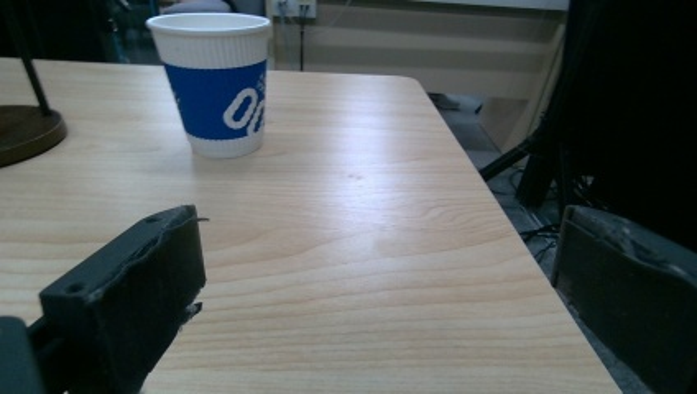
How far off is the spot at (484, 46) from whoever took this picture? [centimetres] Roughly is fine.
147
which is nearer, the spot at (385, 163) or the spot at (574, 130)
spot at (385, 163)
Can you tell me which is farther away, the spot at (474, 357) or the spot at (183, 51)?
spot at (183, 51)
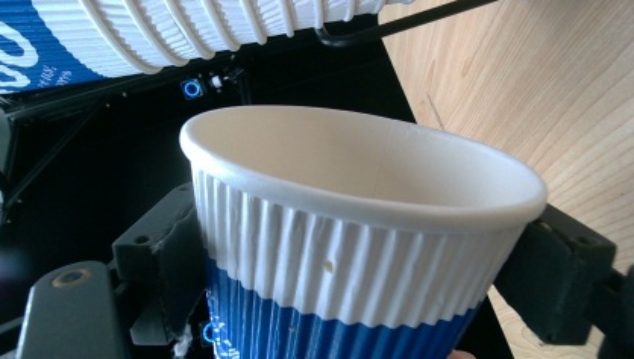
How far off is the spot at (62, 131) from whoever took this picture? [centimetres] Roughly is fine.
135
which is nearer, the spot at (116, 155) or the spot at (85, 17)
spot at (85, 17)
